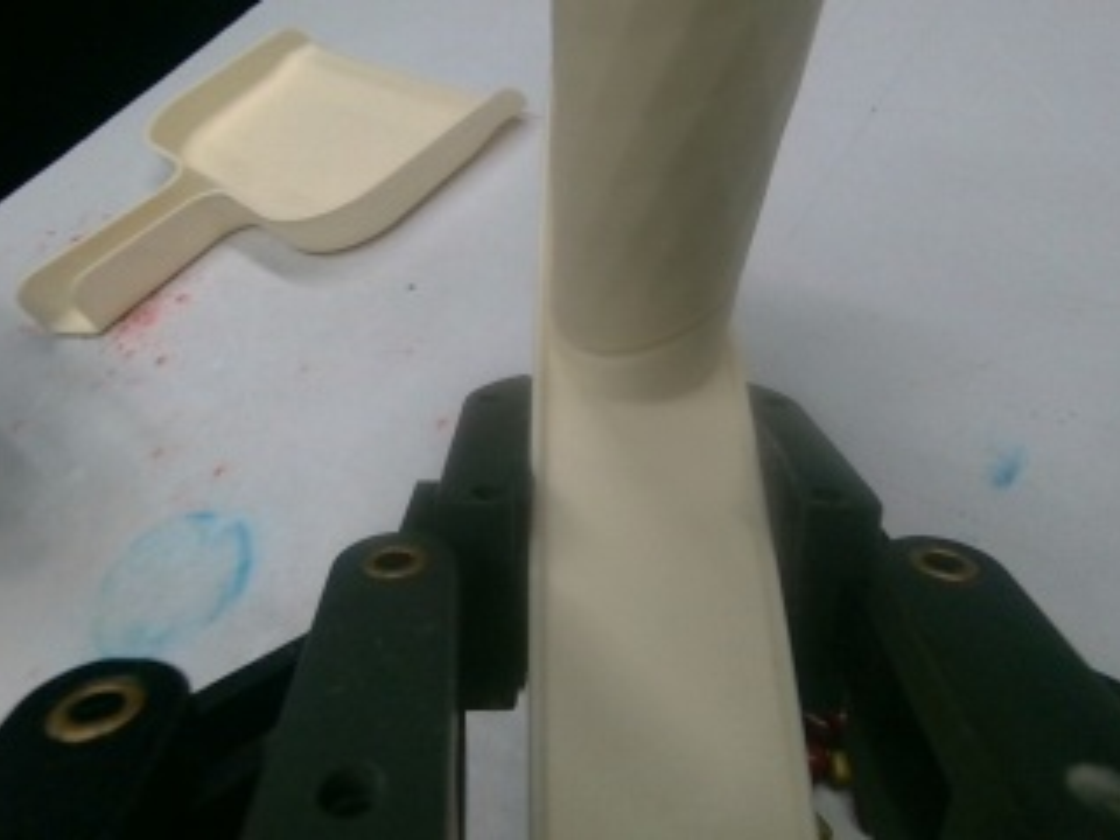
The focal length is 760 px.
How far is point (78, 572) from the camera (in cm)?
22.1
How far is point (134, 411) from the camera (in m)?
0.259
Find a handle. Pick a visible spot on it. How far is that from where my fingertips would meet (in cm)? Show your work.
Where the fingertips would meet: pixel (622, 464), depth ≈ 11.2 cm
Handle: pixel (82, 292), depth ≈ 27.9 cm
Ahead = object depth - fingertip depth = 27.9 - 11.2 = 16.7 cm
Right of the fingertips ≈ -18.6 cm
Down from the fingertips ≈ -5.4 cm
Distance = √(ahead² + right² + down²) = √(16.7² + (-18.6)² + (-5.4)²) = 25.6 cm
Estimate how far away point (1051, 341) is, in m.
0.177
